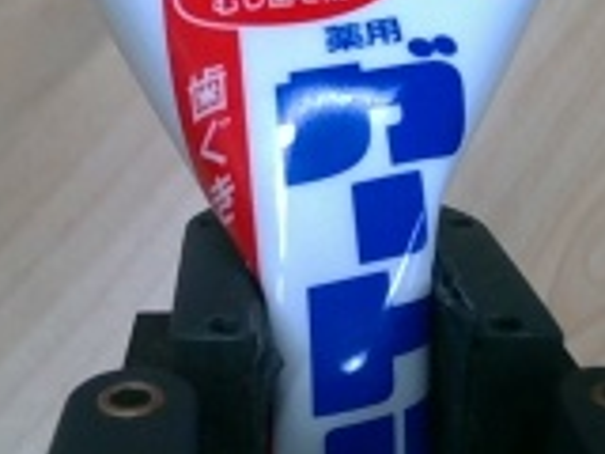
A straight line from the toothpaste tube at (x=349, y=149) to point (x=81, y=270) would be 0.145 metres long.
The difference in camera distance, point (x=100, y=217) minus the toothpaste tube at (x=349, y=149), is 0.134 metres.
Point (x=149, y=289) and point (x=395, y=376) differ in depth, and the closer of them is point (x=395, y=376).
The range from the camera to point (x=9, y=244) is 0.215 metres.
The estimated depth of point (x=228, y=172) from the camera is 0.085 metres.
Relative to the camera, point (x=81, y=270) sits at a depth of 0.214 metres.
